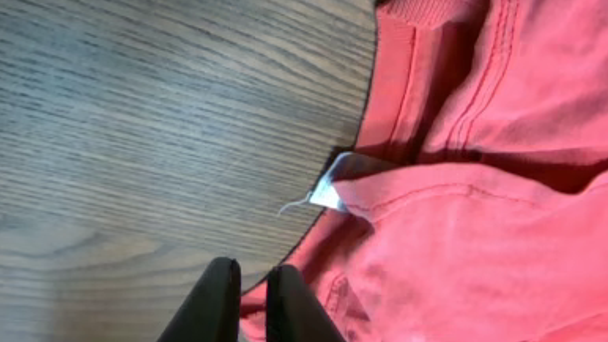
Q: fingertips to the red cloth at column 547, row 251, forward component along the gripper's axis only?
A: 12.5 centimetres.
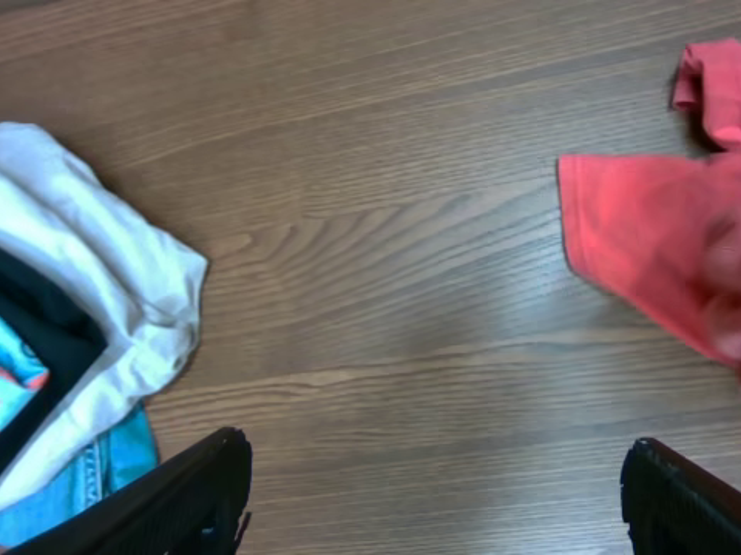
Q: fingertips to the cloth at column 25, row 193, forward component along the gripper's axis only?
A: 27.3 centimetres.
